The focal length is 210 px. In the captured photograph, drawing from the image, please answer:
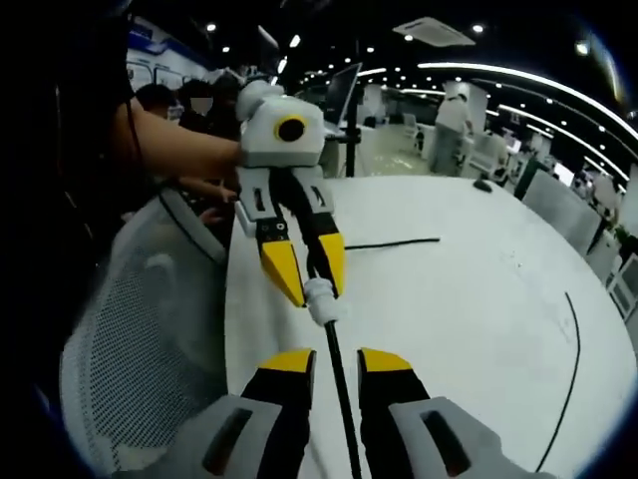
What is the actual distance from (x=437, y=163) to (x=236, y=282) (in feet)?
13.454

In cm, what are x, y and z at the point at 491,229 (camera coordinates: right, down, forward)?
(47.1, -5.6, 46.9)

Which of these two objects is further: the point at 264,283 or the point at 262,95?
the point at 264,283

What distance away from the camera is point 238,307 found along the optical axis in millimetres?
270

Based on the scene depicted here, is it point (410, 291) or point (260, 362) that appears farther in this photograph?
point (410, 291)

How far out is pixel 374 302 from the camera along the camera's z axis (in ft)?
0.945

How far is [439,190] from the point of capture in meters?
0.647

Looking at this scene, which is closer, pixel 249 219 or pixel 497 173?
pixel 249 219

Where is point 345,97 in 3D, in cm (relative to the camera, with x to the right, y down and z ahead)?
(5.5, -45.7, 51.9)

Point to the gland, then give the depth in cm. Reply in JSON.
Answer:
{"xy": [322, 296], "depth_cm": 13.8}

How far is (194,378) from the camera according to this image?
167 millimetres

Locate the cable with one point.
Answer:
[345, 400]

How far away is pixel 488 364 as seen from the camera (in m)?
0.194

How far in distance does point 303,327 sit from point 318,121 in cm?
23.3

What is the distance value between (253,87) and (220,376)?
31.4 cm

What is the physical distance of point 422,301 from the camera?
0.287m

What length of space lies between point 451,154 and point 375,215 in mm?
3793

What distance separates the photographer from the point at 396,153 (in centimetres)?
422.7

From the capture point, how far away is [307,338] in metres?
0.242
